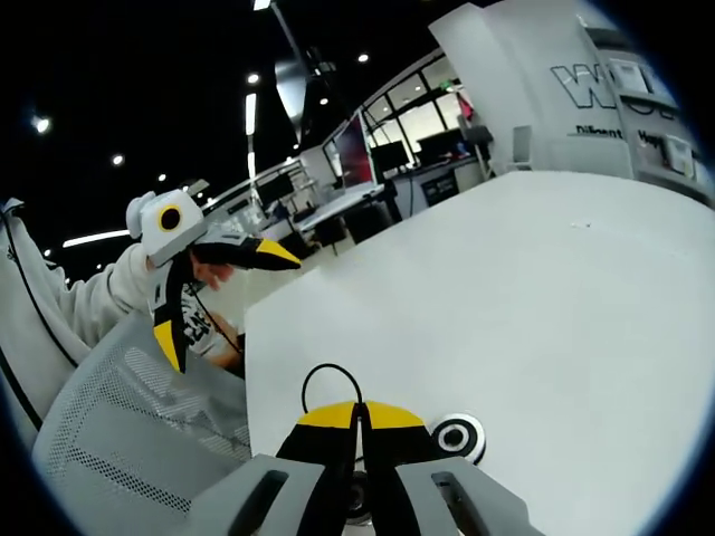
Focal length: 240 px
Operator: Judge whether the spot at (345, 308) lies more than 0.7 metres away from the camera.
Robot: No.
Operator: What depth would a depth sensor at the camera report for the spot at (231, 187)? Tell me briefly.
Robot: Around 4.26 metres.
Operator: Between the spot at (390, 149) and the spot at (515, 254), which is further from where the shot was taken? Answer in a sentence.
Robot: The spot at (390, 149) sits farther back.
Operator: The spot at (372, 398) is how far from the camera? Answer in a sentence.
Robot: The spot at (372, 398) sits about 0.20 metres away.
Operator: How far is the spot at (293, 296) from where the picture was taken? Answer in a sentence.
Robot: The depth is 0.47 metres.
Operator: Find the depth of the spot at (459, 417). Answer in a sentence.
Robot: The depth is 0.13 metres.
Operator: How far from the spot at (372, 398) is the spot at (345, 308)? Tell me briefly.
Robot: 0.17 metres or so.
